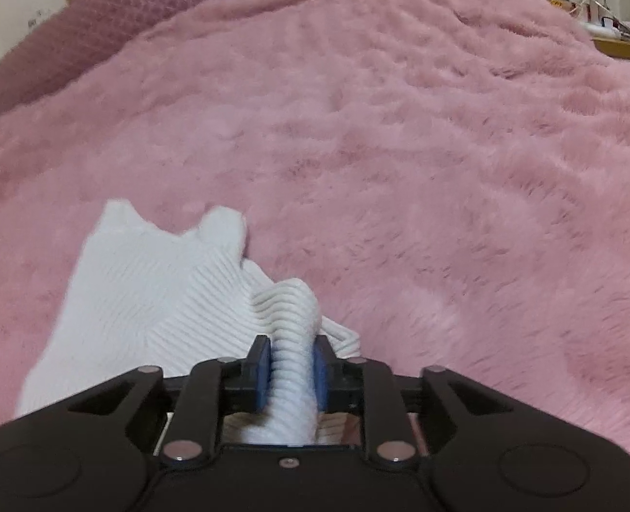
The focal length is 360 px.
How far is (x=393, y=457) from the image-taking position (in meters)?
0.057

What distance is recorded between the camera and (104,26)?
0.979m

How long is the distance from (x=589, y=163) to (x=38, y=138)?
1.116m

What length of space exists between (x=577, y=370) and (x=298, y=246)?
18.3 cm

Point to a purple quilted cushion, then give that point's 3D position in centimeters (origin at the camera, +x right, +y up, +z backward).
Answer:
[94,21], at (-81.0, 90.3, -96.4)

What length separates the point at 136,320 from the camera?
0.179 metres

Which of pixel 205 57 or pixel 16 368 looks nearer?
pixel 16 368

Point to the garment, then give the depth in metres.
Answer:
[141,297], 0.190 metres

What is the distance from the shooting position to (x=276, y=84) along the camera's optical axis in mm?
566

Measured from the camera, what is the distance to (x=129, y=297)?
0.191 m

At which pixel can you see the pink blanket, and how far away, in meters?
[384, 142], 0.317 meters

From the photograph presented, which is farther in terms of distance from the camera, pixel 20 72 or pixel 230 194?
pixel 20 72

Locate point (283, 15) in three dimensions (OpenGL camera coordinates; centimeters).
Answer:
(-7.0, 62.0, -78.3)

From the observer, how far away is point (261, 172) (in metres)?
0.340

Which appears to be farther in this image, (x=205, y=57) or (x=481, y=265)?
(x=205, y=57)

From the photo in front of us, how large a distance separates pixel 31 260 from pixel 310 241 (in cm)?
36.6

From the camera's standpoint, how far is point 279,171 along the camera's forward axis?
331 millimetres

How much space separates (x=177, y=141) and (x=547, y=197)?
48.0 centimetres

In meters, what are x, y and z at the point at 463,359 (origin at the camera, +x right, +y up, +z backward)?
(0.069, -0.047, -0.152)

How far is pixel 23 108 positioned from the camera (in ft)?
3.130
